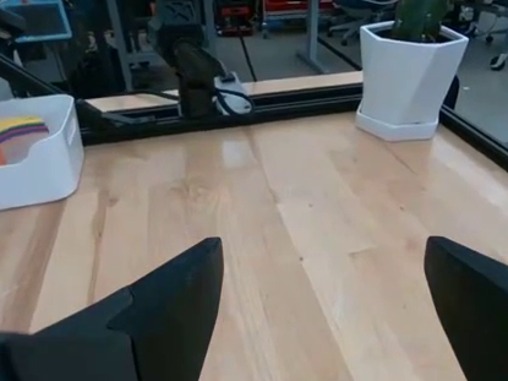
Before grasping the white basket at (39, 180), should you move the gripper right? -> no
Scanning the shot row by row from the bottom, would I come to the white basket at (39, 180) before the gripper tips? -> No.
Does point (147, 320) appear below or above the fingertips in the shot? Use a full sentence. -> Point (147, 320) appears below the fingertips in the shot.
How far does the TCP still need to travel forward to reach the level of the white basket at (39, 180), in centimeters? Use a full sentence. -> The approach depth from the fingertips to the white basket at (39, 180) is about 30.4 cm.
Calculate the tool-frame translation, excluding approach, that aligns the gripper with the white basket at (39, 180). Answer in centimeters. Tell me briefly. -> Move the gripper 27.8 cm left and 9.0 cm down.
